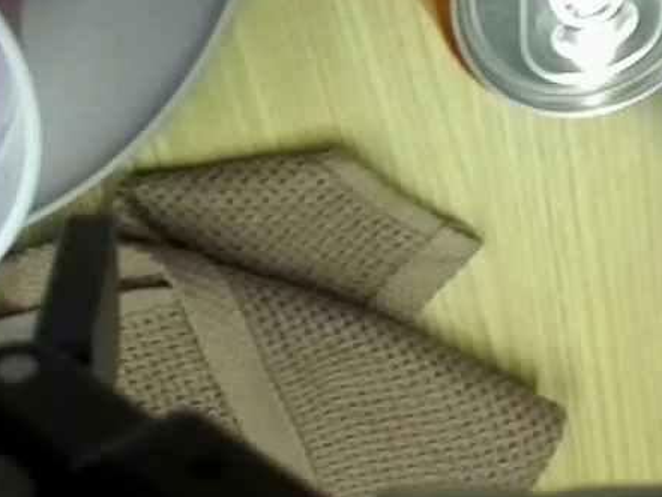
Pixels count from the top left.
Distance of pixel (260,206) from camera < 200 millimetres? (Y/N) N
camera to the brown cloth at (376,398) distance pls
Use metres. Roughly 0.361 metres from the viewpoint.
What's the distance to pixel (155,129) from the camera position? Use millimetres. 319 millimetres.
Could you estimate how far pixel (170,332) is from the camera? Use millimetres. I'd say 342 millimetres.
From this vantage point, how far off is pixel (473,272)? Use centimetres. Approximately 36.6 centimetres.
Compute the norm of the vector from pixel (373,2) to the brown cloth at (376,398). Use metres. About 0.126 metres, straight-line.
